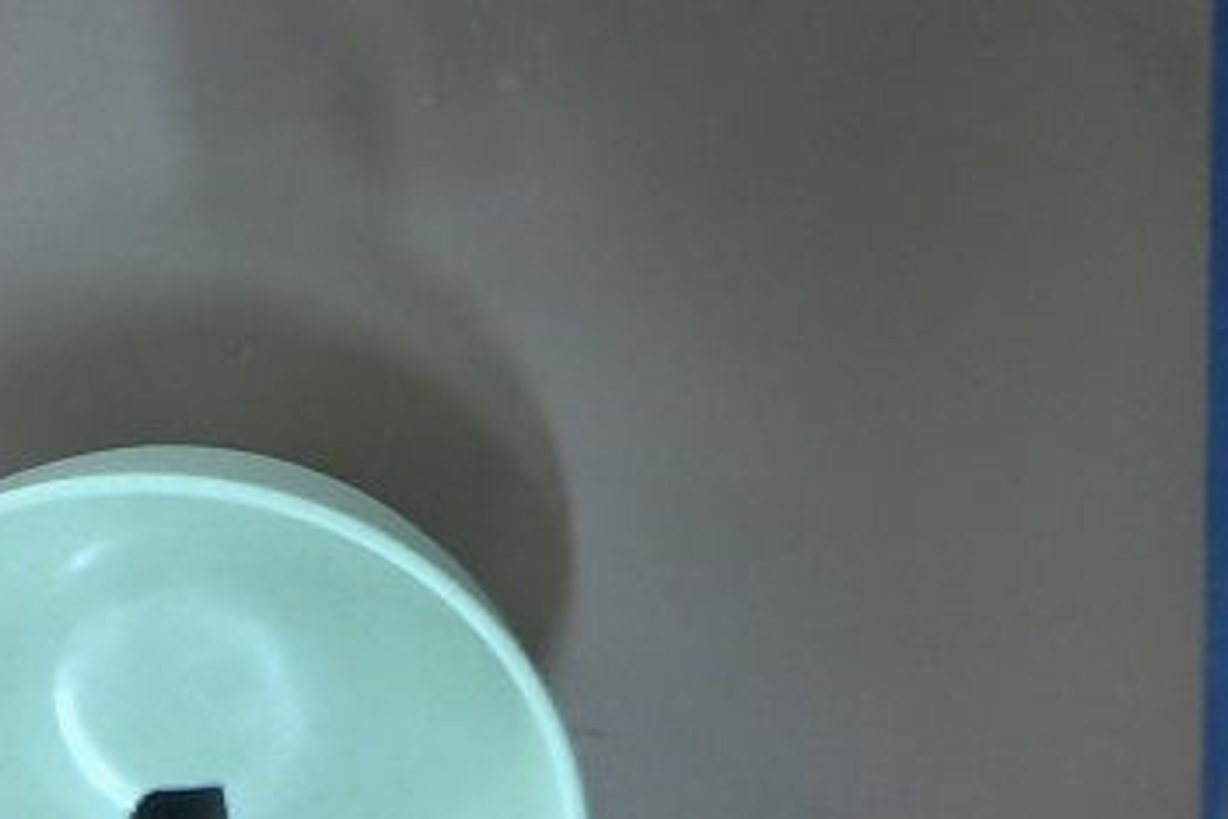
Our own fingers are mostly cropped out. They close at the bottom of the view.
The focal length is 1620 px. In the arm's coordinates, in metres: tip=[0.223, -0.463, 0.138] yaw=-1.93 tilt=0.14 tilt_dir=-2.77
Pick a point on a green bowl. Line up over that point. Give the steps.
Green bowl: pixel (299, 754)
Going straight down, the gripper lands at: (587, 374)
Gap right in the picture: about -0.057 m
Gap up in the picture: about -0.070 m
Picture right, in the arm's axes = (cos(yaw), sin(yaw)) = (cos(-1.93), sin(-1.93)) = (-0.352, -0.936)
Picture up, in the arm's axes = (-sin(yaw), cos(yaw)) = (0.936, -0.352)
Move = gap right * picture right + gap up * picture up = -0.057 * (-0.352, -0.936) + (-0.070) * (0.936, -0.352) = (-0.045, 0.078) m
Target = tip + move = (0.223, -0.463) + (-0.045, 0.078) = (0.178, -0.385) m
Distance to move = sqrt((-0.045)^2 + 0.078^2) = 0.090 m
Lined up already (within 0.02 m)? 0.090 >= 0.02, so no
